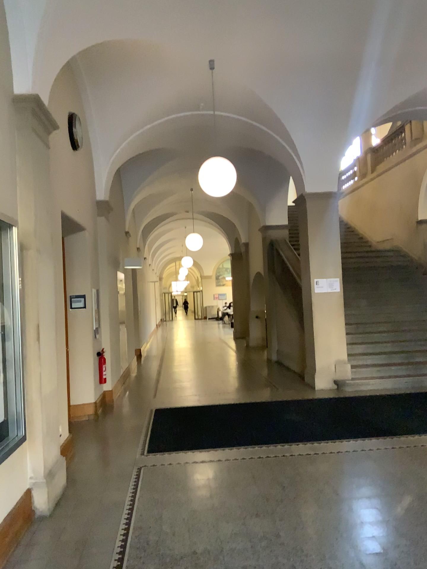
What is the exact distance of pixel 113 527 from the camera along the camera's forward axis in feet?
11.0

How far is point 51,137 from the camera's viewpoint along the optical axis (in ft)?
13.7

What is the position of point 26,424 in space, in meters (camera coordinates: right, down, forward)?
(-1.29, 1.02, 3.30)

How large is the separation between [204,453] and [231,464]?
1.37 ft

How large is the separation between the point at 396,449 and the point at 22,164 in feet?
14.1

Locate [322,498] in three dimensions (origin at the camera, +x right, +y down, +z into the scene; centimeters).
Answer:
(85, 170, 367)

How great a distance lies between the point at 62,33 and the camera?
4.13 m

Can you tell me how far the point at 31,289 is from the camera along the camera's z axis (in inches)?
139

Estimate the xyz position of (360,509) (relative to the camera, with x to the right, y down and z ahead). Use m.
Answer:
(1.08, 1.69, 3.46)

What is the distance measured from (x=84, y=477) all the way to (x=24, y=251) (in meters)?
2.16

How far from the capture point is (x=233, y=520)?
11.1 feet

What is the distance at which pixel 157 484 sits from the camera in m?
4.05

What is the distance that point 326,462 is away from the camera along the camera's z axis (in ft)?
14.5

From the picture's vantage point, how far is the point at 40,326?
373 centimetres

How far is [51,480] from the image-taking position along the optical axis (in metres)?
3.85

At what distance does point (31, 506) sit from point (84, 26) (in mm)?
4075
